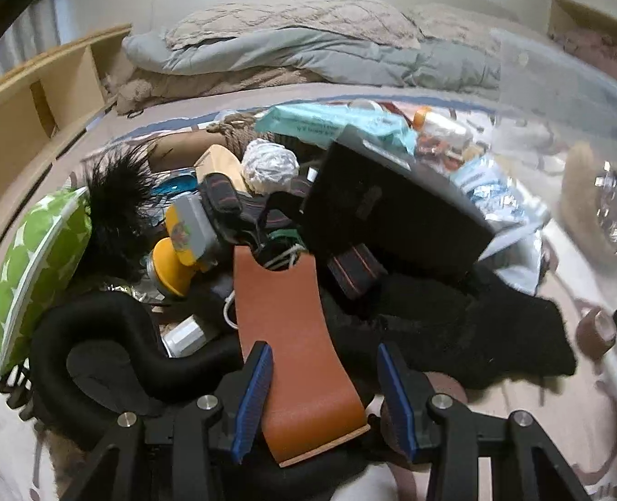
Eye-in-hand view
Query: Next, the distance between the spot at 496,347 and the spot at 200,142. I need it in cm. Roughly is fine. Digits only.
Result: 30
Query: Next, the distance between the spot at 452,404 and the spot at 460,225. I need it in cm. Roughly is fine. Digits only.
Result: 9
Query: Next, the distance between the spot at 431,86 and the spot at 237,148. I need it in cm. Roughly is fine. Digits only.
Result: 61
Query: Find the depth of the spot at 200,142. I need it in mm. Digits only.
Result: 254
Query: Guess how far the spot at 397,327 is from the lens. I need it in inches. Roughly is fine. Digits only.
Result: 5
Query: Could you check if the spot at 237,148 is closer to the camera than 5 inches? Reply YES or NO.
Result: NO
